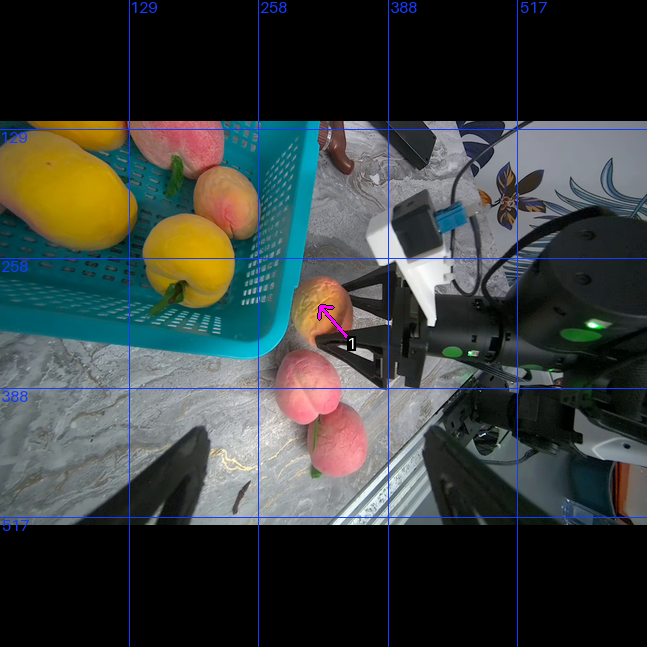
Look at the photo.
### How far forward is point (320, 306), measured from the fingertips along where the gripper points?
About 15 cm

